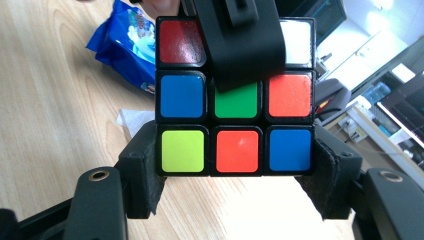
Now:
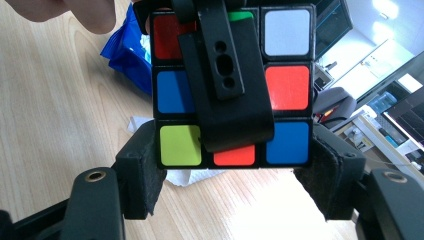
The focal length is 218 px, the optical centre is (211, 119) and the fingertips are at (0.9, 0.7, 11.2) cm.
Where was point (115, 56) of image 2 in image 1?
[102, 49]
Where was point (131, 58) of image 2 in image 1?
[118, 50]
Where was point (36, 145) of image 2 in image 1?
[21, 138]
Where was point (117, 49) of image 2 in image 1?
[103, 42]
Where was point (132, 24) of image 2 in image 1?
[119, 16]
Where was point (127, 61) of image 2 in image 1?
[114, 53]
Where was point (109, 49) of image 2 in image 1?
[95, 42]
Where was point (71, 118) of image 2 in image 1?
[57, 111]
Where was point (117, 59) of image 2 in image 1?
[104, 52]
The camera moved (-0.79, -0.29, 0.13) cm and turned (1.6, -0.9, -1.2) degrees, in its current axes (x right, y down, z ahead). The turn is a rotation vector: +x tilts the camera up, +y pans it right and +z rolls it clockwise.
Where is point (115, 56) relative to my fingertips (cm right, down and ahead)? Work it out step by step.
Same point in image 1: (102, 49)
Lens distortion: small
With the camera's turn undone = (102, 49) rotated by (-1.6, 0.9, 1.2) degrees = (109, 54)
Parallax in x = 109 − 115 = -6 px, too small to triangulate
Depth ≈ 21.8 cm
Right of the camera = (x − centre x) × depth / focal length = (115 − 211) × 21.8 / 218 = -9.6 cm
Down from the camera = (y − centre y) × depth / focal length = (56 − 119) × 21.8 / 218 = -6.3 cm
Offset = (right, down, depth) − fingertips = (-9.6, -6.3, 21.8) − (0.9, 0.7, 11.2) = (-10.5, -7.0, 10.6) cm
Would the fingertips close on that exact spot? no
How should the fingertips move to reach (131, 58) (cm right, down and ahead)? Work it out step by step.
Same point in image 1: (118, 50)
Lens distortion: small
With the camera's turn undone = (118, 50) rotated by (-1.6, 0.9, 1.2) degrees = (124, 55)
Parallax in x = 124 − 131 = -7 px, too small to triangulate
Depth ≈ 22.6 cm
Right of the camera = (x − centre x) × depth / focal length = (131 − 211) × 22.6 / 218 = -8.3 cm
Down from the camera = (y − centre y) × depth / focal length = (58 − 119) × 22.6 / 218 = -6.3 cm
Offset = (right, down, depth) − fingertips = (-8.3, -6.3, 22.6) − (0.9, 0.7, 11.2) = (-9.2, -7.0, 11.4) cm
Would the fingertips close on that exact spot? no
